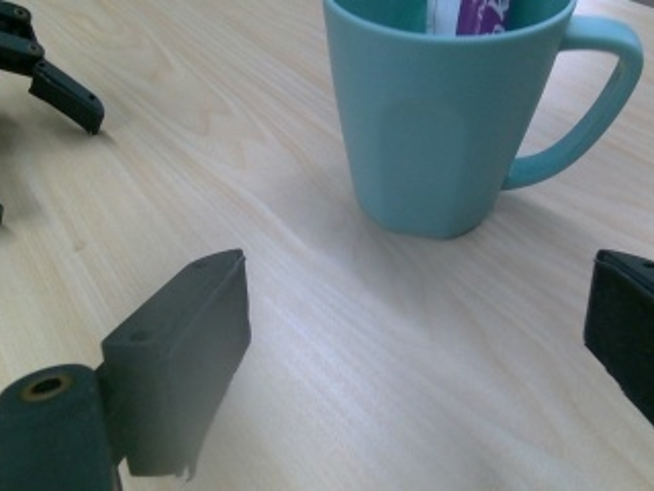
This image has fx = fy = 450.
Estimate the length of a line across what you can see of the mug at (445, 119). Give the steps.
Real size ≈ 10.8 cm
Edges: (340, 119), (612, 119)
Size in the image = 612 − 340 = 272 px
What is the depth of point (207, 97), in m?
0.289
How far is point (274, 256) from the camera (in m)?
0.205
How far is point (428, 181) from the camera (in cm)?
18.7
